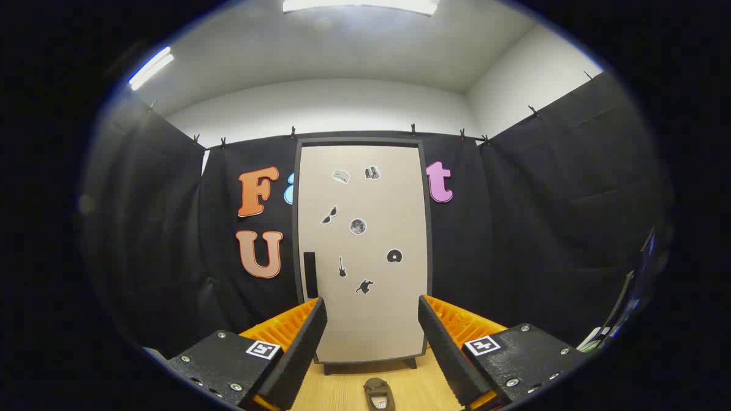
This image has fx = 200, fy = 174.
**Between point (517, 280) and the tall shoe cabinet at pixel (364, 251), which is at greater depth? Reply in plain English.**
Comparing the tall shoe cabinet at pixel (364, 251) and point (517, 280), the more distant object is point (517, 280).

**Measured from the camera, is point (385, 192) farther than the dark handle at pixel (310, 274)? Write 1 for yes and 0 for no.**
1

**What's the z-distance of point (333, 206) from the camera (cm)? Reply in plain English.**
Point (333, 206) sits 52.0 cm from the camera.

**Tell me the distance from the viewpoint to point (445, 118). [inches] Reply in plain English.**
Along the camera's viewing axis, point (445, 118) is 63.8 in out.

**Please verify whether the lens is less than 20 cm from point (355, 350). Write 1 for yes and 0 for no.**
0

